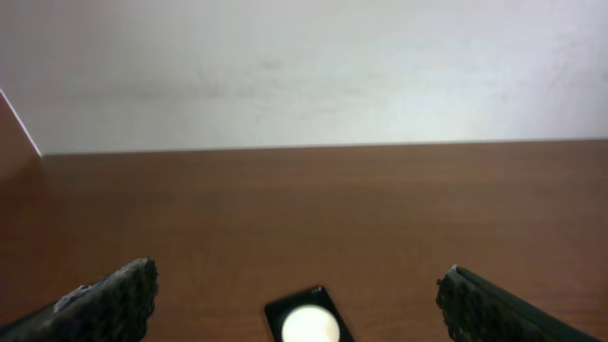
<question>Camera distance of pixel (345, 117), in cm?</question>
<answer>Pixel (345, 117) sits about 61.9 centimetres away.</answer>
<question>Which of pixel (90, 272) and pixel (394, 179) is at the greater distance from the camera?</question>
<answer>Pixel (394, 179), by depth.</answer>
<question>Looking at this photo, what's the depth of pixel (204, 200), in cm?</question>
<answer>That's 49.5 centimetres.</answer>
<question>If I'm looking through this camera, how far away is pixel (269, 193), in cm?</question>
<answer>It's 50.9 centimetres away.</answer>
